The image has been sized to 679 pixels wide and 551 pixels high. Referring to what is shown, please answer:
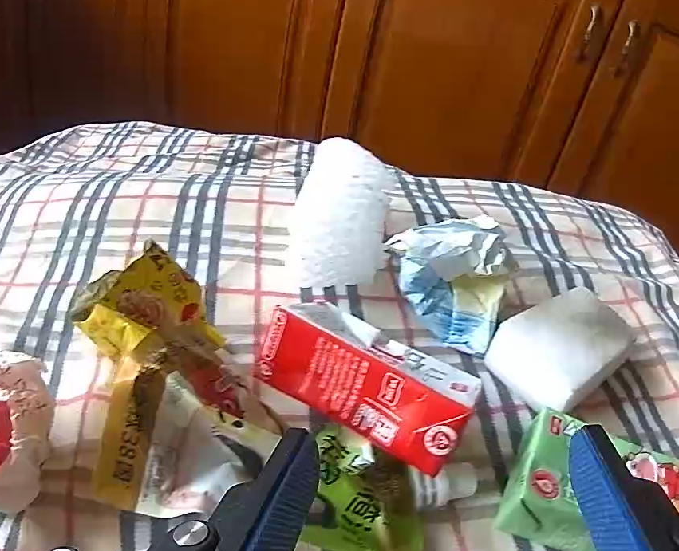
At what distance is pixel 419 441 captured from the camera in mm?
177

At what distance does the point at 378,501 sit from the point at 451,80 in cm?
81.7

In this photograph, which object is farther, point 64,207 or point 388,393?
point 64,207

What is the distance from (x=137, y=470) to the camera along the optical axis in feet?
0.503

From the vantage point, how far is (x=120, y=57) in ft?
3.334

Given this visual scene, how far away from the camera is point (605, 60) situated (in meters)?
0.704

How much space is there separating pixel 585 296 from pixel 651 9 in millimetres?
683

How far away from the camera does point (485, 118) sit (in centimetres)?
85.4

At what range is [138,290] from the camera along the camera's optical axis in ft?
0.690

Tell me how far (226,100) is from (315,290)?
85.4 centimetres

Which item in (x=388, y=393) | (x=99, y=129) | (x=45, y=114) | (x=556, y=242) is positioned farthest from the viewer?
(x=45, y=114)

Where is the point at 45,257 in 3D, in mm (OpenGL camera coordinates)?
(-194, 14, -282)

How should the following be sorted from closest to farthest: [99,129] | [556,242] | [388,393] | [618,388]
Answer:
1. [388,393]
2. [618,388]
3. [556,242]
4. [99,129]

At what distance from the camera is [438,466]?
0.573 feet

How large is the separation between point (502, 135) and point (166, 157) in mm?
621

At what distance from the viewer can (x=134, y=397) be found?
0.511ft

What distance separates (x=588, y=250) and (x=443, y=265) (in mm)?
181

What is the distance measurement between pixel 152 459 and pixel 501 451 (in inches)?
6.10

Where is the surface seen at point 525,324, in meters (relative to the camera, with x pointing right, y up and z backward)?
(0.093, -0.025, -0.236)

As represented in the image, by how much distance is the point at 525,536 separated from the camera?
17.5cm

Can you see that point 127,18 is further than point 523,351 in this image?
Yes

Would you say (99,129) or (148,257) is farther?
(99,129)

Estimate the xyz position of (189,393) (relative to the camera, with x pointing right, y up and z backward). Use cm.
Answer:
(-5.2, -3.8, -15.8)
